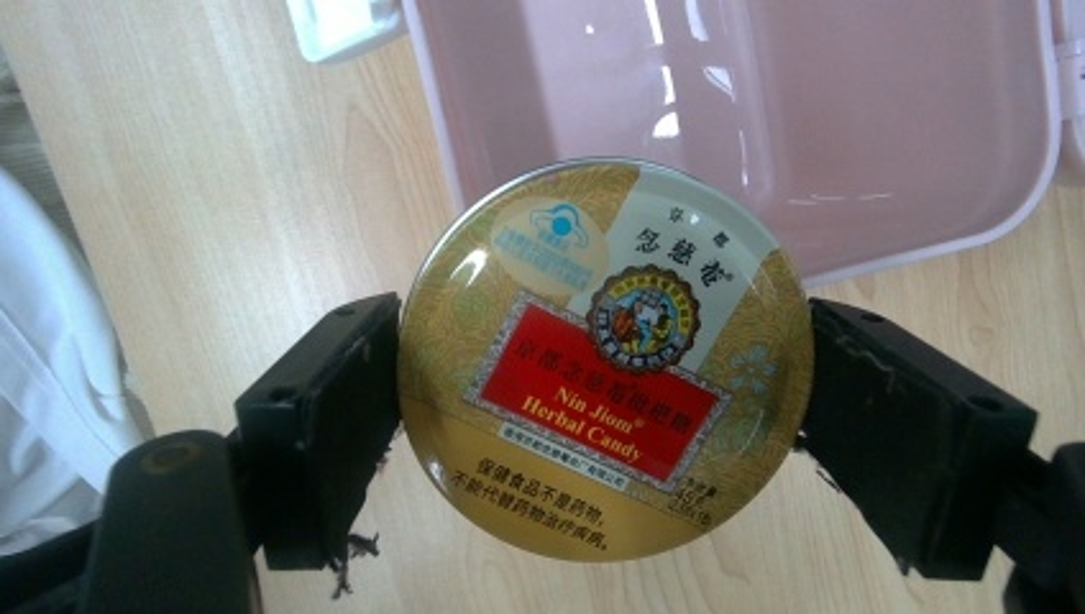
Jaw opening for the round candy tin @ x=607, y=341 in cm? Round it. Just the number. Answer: 6
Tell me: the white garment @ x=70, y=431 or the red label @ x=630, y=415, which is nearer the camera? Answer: red label
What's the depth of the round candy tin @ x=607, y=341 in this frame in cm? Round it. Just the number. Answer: 8
